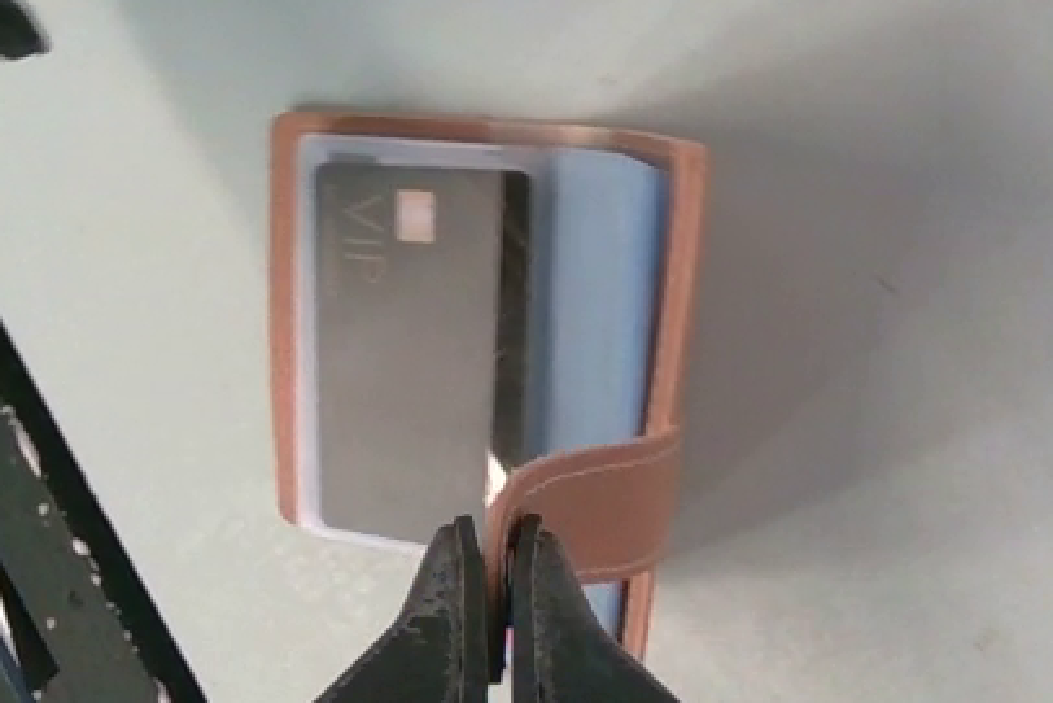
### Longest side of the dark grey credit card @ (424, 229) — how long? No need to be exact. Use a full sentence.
The overall length of the dark grey credit card @ (424, 229) works out to 8 cm.

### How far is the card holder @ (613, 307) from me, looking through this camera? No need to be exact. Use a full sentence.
The range from the camera to the card holder @ (613, 307) is 22 cm.

